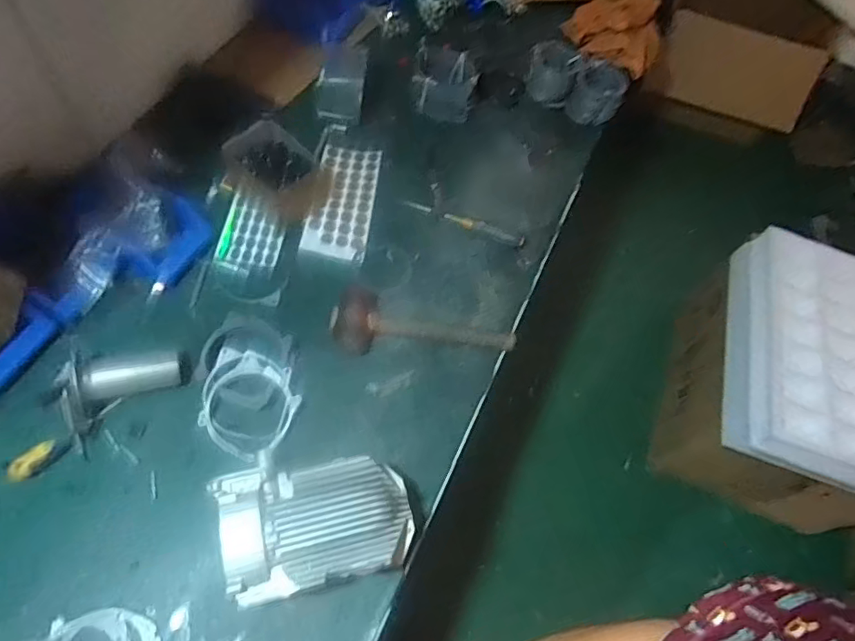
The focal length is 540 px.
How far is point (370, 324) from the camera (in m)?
0.794
